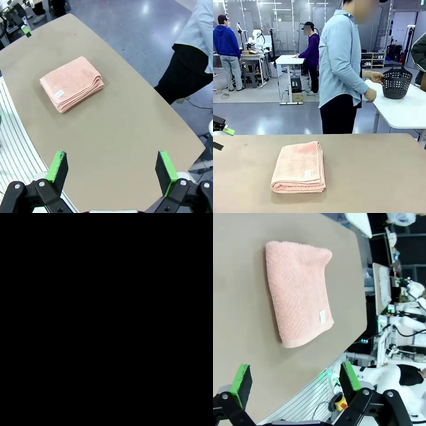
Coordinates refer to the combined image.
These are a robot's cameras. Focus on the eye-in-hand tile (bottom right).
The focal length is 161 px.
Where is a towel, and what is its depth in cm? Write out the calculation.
Pixel: (298, 298)
Edges: (298, 243), (301, 345)
Size in the image = sqrt((301 - 298)^2 + (345 - 243)^2) = 102 px
Physical size ≈ 24.3 cm
Distance = focal length * physical size / size in the image = 161 * 24.3 / 102 = 38.4 cm
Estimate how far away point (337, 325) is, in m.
0.636
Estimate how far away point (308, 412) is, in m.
0.775
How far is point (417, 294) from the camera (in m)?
1.466
